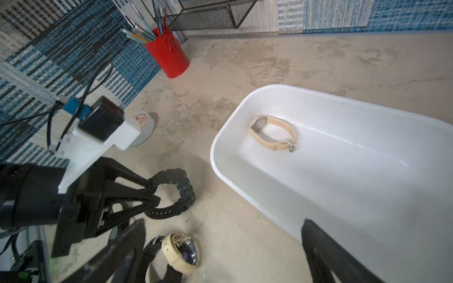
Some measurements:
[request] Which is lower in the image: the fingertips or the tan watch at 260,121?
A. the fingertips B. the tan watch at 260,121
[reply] A.
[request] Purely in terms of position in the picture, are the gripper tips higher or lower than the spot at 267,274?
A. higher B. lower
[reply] A.
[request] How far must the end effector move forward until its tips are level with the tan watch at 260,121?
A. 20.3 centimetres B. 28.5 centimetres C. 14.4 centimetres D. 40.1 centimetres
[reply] A.
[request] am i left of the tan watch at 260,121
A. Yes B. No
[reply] A.
